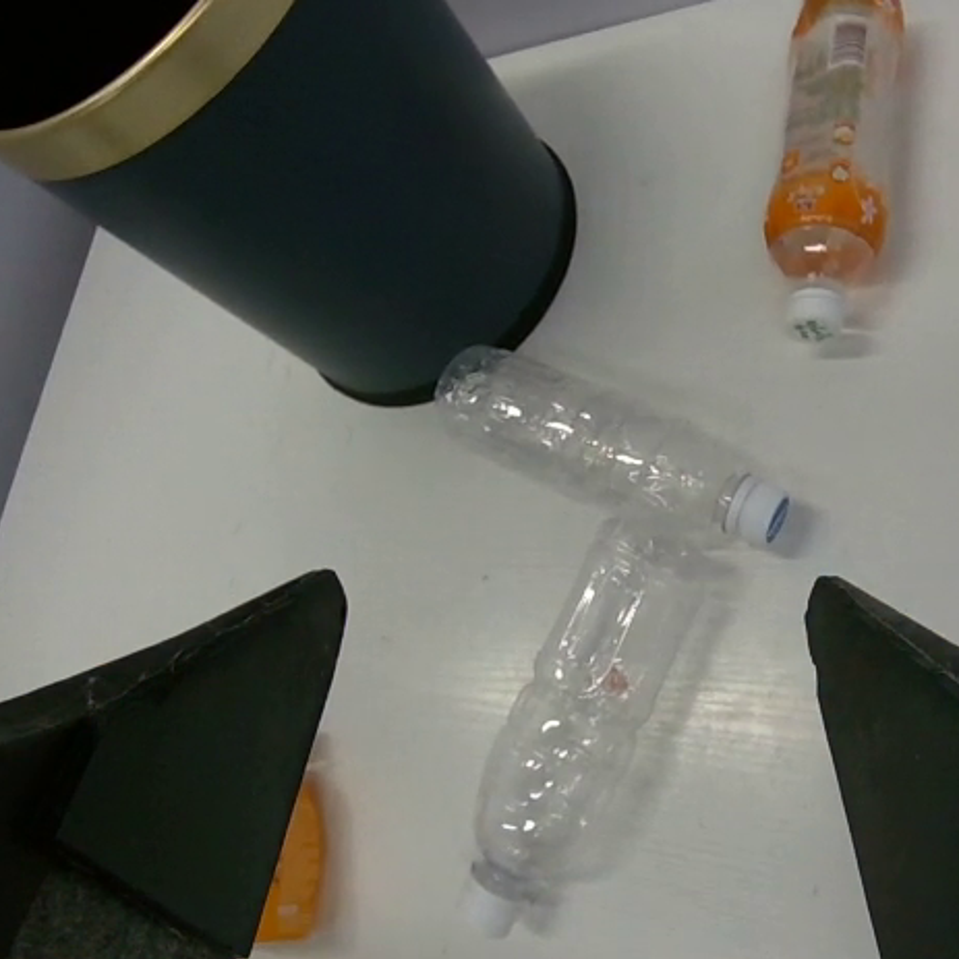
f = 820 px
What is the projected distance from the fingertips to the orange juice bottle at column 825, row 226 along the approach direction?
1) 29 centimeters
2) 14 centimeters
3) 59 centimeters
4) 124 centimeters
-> 1) 29 centimeters
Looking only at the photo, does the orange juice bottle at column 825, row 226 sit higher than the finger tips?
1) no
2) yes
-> 2) yes
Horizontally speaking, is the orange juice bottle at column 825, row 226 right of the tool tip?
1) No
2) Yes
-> 2) Yes
